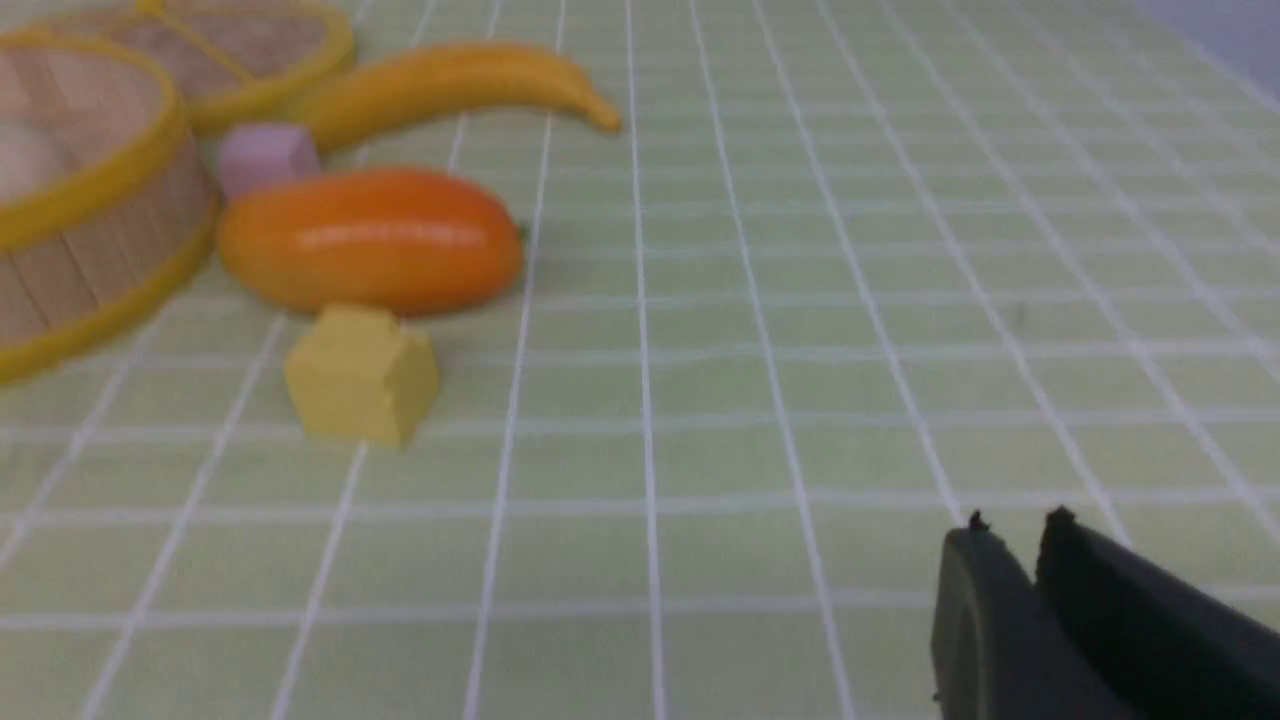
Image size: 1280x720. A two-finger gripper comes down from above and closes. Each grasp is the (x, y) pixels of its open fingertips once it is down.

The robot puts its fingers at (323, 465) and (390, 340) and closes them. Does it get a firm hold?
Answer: Yes

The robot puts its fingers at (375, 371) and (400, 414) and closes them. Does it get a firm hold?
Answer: No

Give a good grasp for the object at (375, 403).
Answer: [[231, 424], [496, 362]]

